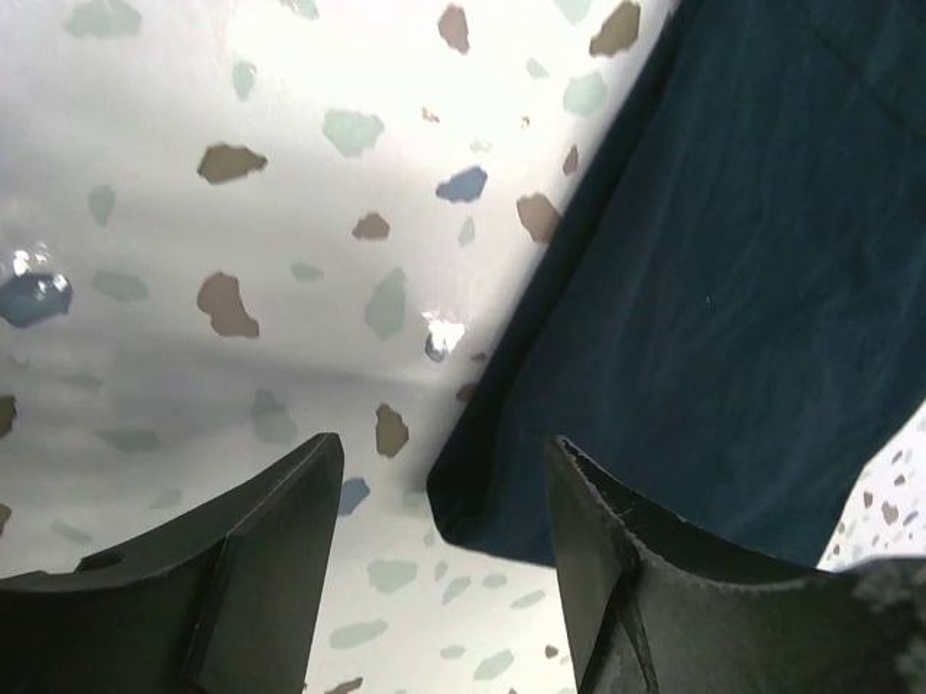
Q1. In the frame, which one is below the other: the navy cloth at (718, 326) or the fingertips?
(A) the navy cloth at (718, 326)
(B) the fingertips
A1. (B)

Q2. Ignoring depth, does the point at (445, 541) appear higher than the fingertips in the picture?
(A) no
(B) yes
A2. (A)

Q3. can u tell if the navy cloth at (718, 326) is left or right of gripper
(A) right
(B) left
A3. (A)

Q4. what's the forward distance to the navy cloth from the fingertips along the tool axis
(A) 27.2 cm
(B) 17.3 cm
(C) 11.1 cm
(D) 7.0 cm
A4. (D)

